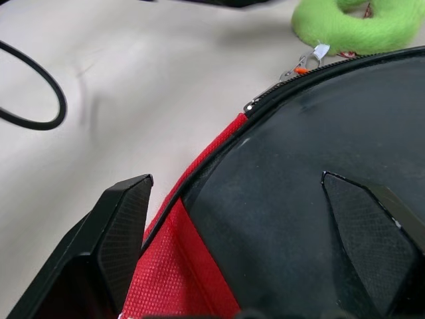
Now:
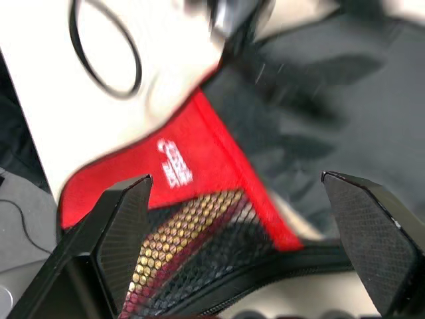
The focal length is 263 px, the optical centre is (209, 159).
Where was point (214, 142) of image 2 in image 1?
hidden
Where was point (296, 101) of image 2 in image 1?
hidden
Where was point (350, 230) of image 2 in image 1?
on the gripper
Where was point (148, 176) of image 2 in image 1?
on the gripper
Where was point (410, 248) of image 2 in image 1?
on the gripper
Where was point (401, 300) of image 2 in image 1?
on the gripper
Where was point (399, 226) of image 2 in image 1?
on the gripper
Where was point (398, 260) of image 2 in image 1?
on the gripper
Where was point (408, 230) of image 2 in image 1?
on the gripper
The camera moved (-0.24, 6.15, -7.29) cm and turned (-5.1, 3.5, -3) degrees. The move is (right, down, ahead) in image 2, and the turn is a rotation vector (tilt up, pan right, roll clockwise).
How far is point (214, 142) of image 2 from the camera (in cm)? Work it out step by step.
In image 1: hidden, so can't triangulate
Depth ≈ 18.3 cm
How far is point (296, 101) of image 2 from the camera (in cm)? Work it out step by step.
In image 1: hidden, so can't triangulate
Depth ≈ 18.1 cm
